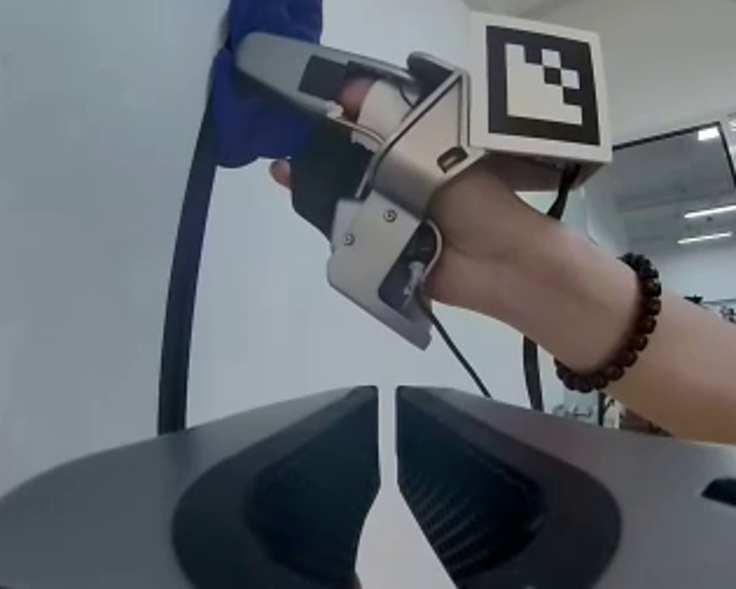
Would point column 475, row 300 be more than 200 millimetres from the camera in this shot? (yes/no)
no
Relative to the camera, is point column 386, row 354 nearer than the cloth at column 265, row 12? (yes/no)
no
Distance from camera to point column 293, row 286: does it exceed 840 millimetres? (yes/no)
no
